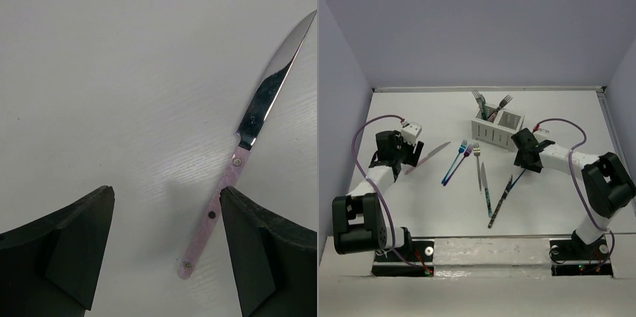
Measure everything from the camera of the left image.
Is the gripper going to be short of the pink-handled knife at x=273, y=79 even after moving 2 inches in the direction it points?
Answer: yes
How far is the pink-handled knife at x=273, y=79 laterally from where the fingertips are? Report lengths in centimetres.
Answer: 8.4 centimetres to the right
